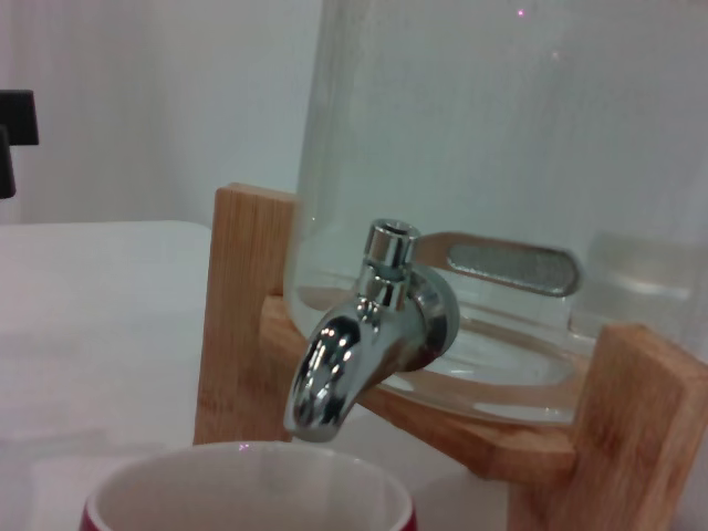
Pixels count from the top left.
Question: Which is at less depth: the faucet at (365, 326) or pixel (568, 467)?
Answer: faucet at (365, 326)

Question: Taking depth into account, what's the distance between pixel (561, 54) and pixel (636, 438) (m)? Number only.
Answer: 0.108

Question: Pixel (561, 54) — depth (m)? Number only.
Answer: 0.188

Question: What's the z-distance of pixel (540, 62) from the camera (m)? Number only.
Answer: 0.189

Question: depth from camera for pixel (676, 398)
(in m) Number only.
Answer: 0.176

